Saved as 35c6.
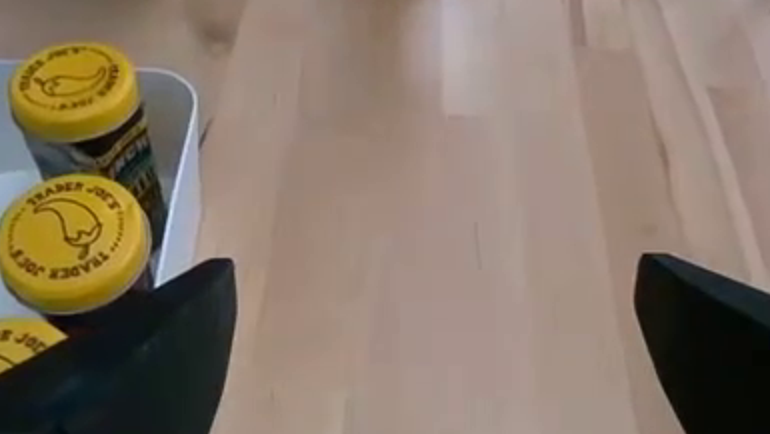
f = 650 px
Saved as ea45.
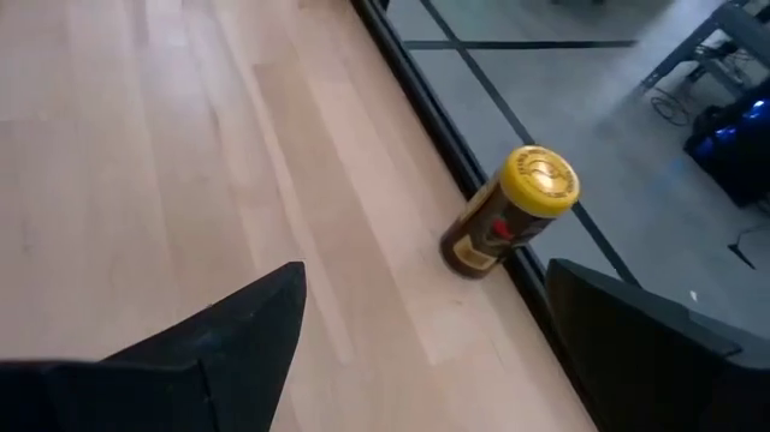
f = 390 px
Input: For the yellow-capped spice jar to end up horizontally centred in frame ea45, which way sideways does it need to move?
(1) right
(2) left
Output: 2
